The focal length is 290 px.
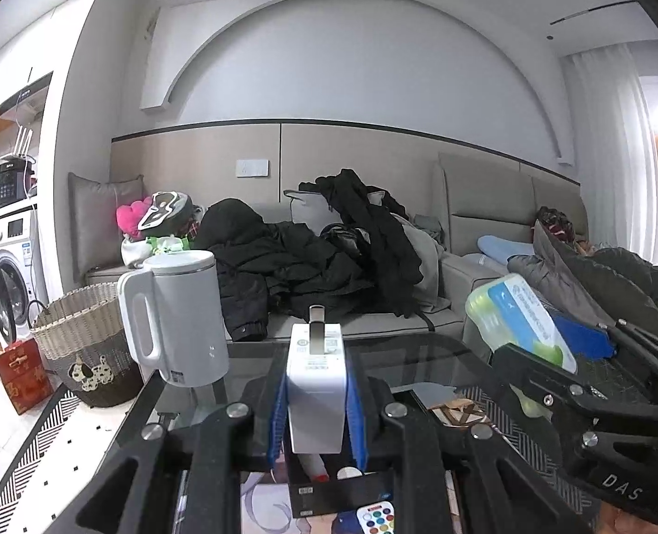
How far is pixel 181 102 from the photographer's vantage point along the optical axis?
1251 mm

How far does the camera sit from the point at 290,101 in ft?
4.475

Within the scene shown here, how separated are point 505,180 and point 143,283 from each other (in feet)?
6.580

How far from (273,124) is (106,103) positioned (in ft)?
3.299

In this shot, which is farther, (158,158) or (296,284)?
(158,158)

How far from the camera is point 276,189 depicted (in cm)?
142.8

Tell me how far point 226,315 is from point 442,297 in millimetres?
841

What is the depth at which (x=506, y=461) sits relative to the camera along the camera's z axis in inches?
1.98

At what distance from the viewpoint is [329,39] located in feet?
4.342

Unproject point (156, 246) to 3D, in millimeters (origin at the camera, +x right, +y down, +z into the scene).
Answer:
(-678, -90, 974)

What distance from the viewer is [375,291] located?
996mm

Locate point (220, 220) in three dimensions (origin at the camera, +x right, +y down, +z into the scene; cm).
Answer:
(-43.4, -19.1, 107.0)

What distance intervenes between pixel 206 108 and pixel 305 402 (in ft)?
5.404

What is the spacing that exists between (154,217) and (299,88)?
1027mm

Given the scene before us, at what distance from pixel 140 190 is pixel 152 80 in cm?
66.3

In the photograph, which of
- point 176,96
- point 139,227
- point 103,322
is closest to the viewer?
point 103,322

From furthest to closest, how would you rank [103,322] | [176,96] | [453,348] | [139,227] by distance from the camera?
1. [176,96]
2. [139,227]
3. [103,322]
4. [453,348]

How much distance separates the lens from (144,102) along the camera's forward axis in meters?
1.134

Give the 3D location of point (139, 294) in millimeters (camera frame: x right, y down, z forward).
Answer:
(-289, 39, 362)

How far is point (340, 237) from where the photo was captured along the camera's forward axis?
1.024m

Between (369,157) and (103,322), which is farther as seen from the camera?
(369,157)

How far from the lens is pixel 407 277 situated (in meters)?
0.920
